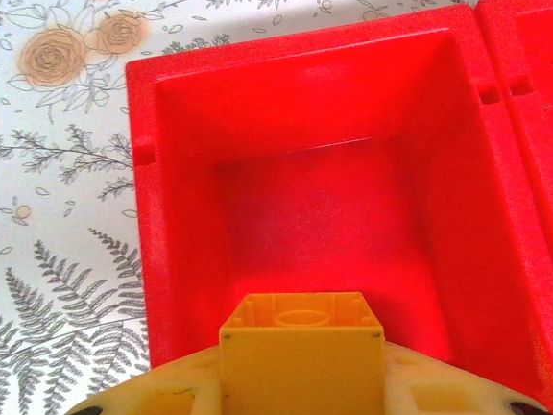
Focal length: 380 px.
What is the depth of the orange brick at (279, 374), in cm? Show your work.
Physical size ~ 3.1 cm
Endpoints: (221, 374), (384, 374)
Size in pixels = 384 - 221 = 163 px
Depth = focal length * physical size / size in pixels = 380 * 3.1 / 163 = 7.2 cm
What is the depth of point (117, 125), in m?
0.21
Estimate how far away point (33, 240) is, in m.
0.20
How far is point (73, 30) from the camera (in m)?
0.22
